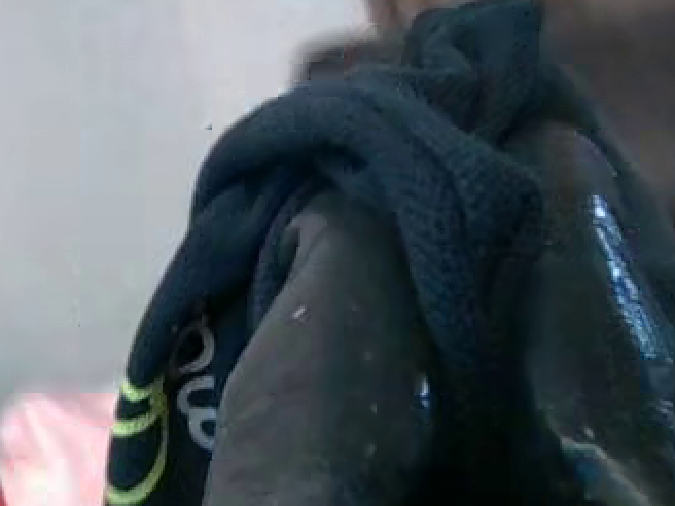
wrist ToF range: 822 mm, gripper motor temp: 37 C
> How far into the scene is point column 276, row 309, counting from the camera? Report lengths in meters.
The depth is 0.065 m.
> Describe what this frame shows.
A close-up of dark navy fabric with yellow-green and pale markings draped over two dark, partly shiny gripper fingers, with a pale wall-like surface behind and something pink at the lower left.
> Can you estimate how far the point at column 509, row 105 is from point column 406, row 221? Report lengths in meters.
It comes to 0.040 m.
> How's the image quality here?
Soft and blurry, low detail.
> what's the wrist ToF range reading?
822 mm
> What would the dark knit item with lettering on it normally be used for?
It looks like a piece of clothing, so it would normally be worn.
